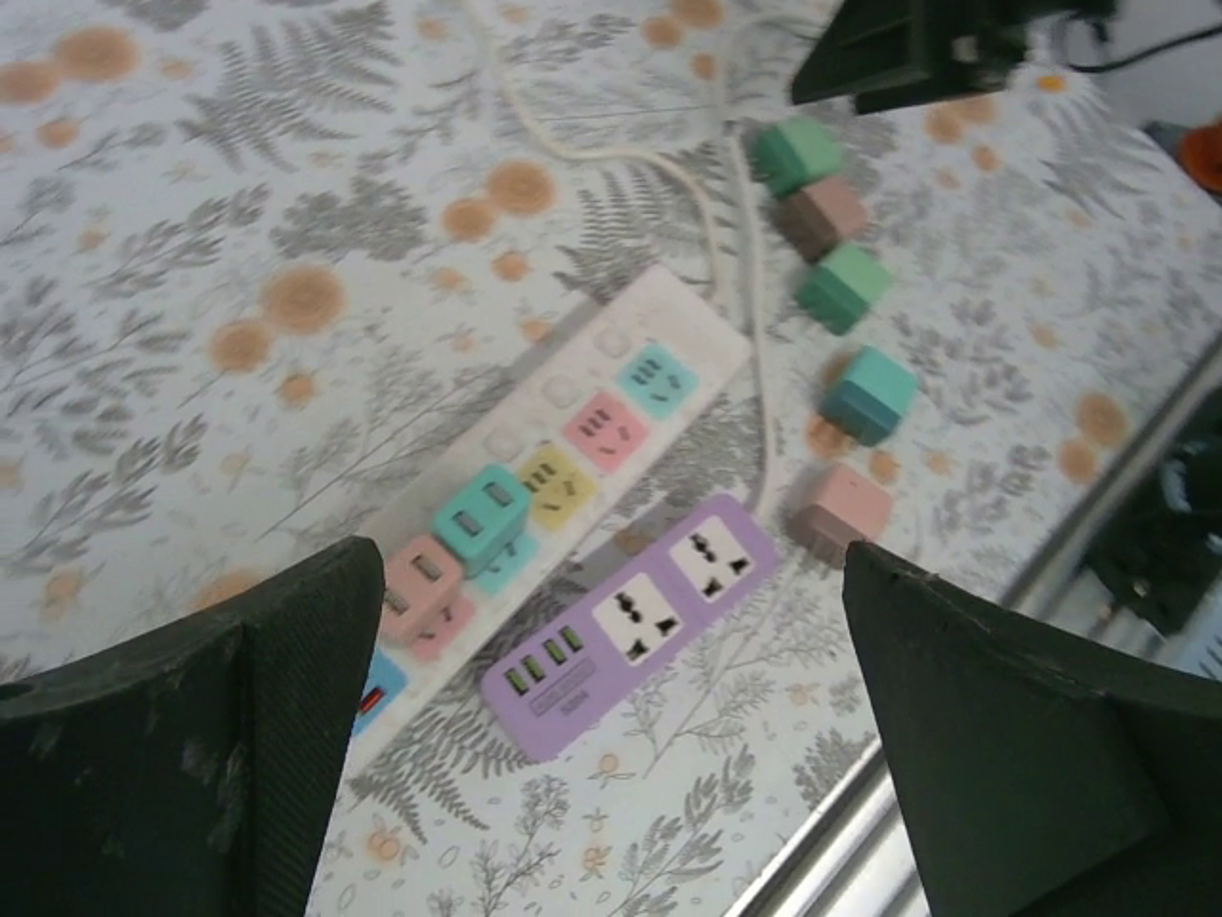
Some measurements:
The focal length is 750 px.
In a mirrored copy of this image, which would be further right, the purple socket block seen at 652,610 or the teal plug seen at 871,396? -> the purple socket block
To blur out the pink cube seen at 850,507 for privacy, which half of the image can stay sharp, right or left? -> left
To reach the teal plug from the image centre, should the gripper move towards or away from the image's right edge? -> towards
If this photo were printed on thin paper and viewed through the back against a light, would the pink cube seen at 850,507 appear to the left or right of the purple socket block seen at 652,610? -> left
